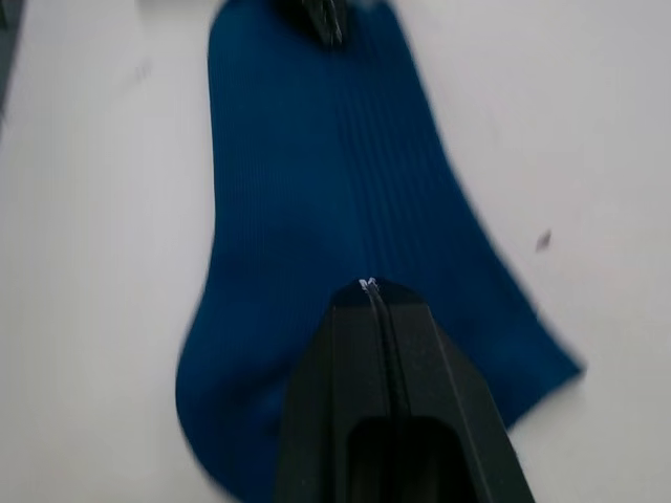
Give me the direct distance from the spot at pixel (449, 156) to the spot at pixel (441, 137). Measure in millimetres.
8 millimetres
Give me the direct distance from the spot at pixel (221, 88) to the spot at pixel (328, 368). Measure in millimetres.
112 millimetres
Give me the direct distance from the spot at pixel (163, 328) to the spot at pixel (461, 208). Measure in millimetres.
87 millimetres
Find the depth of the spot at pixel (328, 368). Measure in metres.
0.064 metres
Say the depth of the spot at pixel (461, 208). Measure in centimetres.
12.0 centimetres
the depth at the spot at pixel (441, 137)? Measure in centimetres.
13.4 centimetres
